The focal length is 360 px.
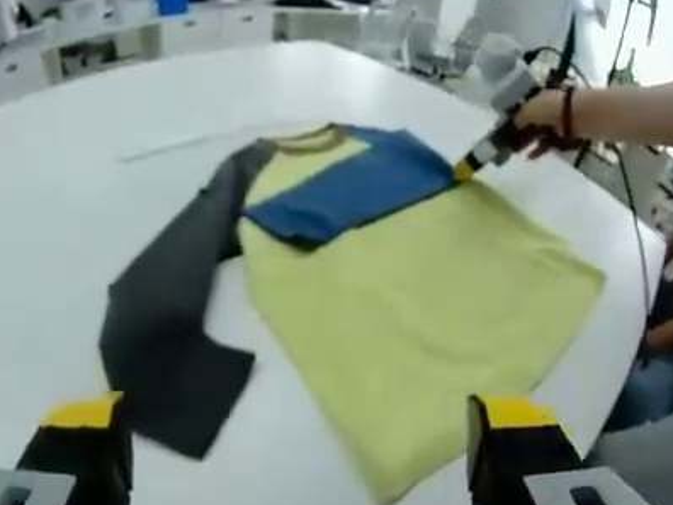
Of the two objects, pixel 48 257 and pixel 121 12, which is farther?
pixel 121 12

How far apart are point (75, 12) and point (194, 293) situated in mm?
2220

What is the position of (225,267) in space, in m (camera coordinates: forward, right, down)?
(0.301, -0.095, 0.013)

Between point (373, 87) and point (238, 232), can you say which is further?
point (373, 87)

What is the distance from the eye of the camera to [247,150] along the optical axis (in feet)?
1.467

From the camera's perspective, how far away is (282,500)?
0.569 feet

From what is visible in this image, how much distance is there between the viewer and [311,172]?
0.427 m

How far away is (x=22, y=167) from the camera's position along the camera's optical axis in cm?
38.3

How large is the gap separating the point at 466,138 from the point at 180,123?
0.485 meters

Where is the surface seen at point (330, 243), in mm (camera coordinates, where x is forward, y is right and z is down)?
(338, -5, -8)

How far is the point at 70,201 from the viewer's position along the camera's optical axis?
339 mm

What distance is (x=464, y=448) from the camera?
21.0cm

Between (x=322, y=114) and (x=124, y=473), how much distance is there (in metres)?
0.585

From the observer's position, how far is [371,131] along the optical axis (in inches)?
21.18

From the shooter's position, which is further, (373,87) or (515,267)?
(373,87)

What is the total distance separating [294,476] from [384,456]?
0.188 ft

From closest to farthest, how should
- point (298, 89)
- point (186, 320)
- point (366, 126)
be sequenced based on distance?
point (186, 320)
point (366, 126)
point (298, 89)

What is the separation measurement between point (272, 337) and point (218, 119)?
0.405 m

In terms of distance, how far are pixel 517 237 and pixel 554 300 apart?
0.315 ft

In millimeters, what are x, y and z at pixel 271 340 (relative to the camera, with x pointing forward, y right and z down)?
(256, -47, 65)

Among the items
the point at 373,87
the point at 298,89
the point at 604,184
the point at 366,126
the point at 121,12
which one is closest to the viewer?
the point at 366,126

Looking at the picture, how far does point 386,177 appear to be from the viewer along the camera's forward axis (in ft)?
1.431

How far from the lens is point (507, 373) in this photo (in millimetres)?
258
